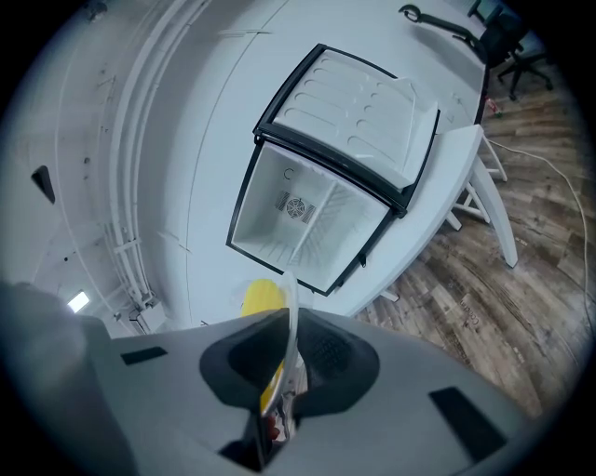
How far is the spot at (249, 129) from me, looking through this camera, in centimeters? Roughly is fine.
Around 92 centimeters

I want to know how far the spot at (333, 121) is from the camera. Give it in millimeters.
Around 291 millimeters

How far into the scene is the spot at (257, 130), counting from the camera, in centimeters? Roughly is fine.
Around 31 centimeters

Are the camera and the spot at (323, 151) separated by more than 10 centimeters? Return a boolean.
True

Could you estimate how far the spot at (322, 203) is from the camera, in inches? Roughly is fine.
Around 18 inches

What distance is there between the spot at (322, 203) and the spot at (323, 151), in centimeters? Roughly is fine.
Around 17 centimeters

